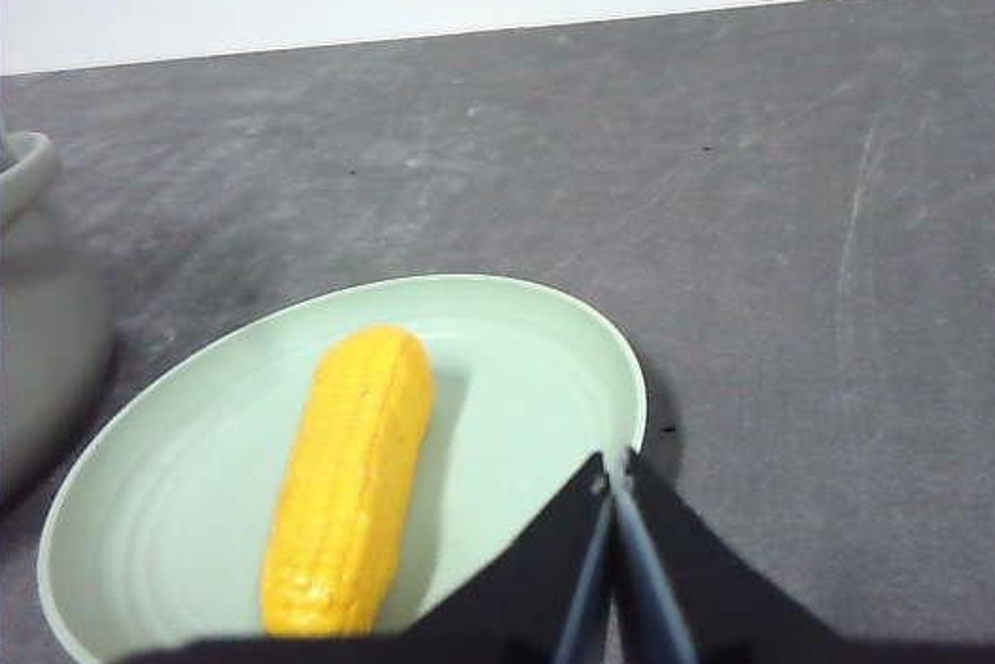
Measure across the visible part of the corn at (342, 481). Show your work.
Actual size ≈ 3.7 cm
Edge pixels: (289, 470), (407, 495)
Apparent size = √((407 − 289)² + (495 − 470)²) = 121 px
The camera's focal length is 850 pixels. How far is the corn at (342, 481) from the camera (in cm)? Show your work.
Depth = focal length × actual size ÷ apparent size = 850 × 3.7 ÷ 121 = 26.0 cm
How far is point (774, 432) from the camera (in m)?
0.303
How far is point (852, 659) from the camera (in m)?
0.057
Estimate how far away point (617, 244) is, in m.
0.427
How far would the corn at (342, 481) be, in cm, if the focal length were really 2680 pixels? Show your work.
Depth = focal length × actual size ÷ apparent size = 2680 × 3.7 ÷ 121 = 82.0 cm
